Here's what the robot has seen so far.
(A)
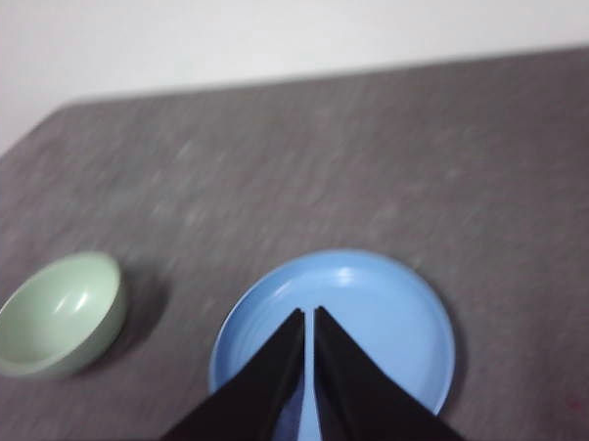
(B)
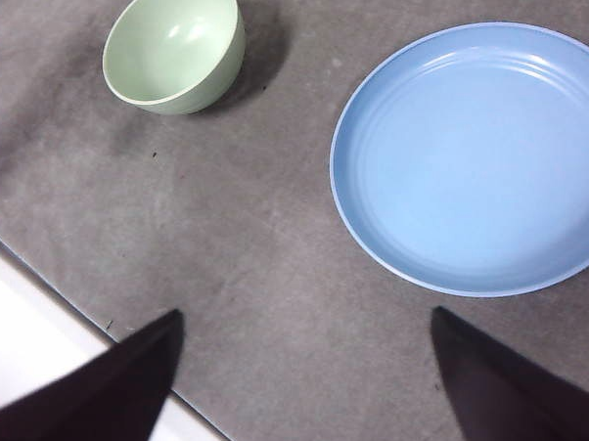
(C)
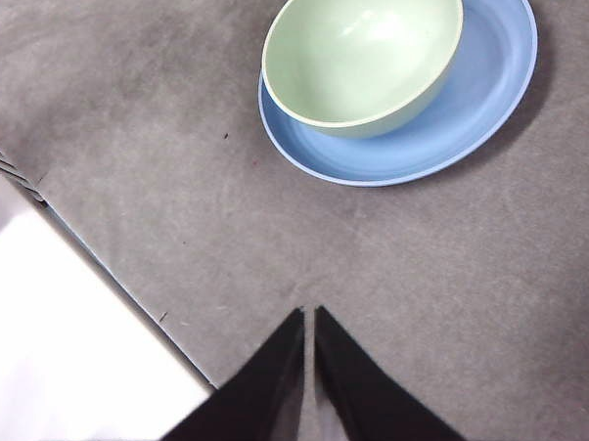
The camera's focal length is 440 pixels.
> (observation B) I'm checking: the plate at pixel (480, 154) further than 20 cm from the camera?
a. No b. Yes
b
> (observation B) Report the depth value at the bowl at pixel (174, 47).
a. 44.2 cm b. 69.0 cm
a
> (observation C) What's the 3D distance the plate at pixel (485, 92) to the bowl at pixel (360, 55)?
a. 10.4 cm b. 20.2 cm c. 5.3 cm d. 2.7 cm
a
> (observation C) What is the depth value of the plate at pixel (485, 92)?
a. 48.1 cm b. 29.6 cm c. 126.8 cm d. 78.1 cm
b
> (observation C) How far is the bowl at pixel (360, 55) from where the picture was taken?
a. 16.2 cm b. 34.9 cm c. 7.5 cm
b
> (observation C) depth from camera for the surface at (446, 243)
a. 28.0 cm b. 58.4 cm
a
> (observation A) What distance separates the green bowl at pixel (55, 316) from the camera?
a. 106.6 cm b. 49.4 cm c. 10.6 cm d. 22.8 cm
b
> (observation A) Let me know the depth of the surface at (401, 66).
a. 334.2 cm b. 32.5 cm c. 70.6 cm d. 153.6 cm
c
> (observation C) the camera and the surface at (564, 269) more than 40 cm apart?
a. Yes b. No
b
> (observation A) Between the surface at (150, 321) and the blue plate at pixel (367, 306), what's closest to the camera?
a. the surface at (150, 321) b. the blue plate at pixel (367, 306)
b
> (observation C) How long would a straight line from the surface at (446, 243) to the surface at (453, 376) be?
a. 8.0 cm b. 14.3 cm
a
